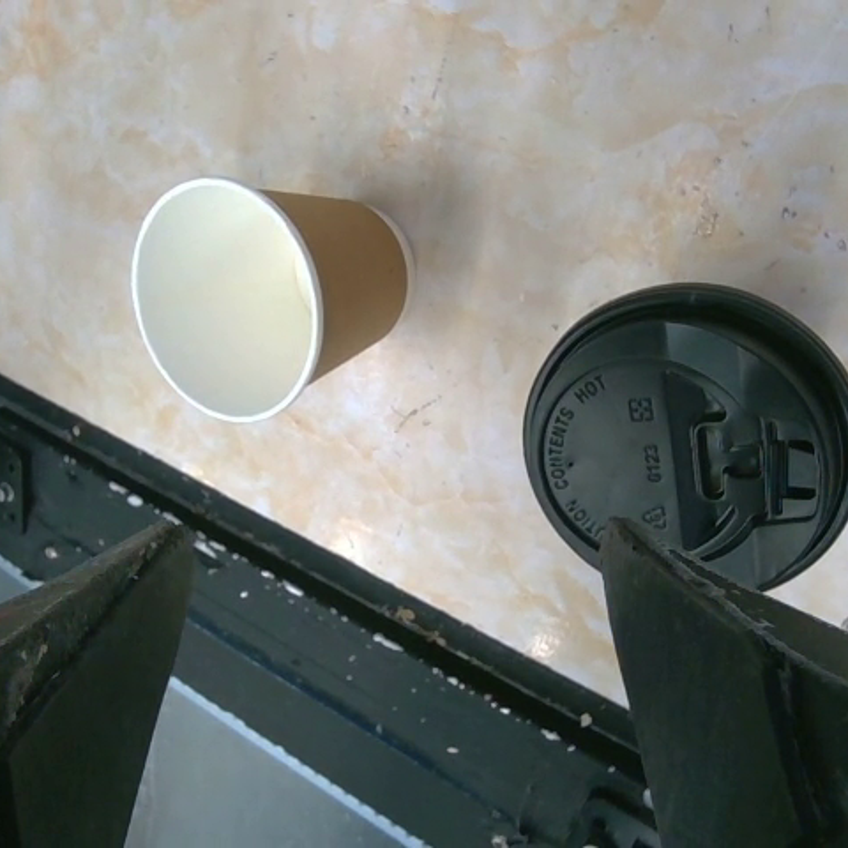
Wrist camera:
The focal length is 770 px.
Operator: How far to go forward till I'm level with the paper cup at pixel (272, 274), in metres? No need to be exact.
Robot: 0.18 metres
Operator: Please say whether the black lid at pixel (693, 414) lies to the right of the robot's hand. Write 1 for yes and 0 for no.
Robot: 1
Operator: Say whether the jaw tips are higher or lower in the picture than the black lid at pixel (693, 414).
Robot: lower
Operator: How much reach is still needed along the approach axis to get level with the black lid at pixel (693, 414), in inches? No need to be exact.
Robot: 2 inches
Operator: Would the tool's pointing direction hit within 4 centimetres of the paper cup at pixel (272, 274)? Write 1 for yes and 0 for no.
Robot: 0
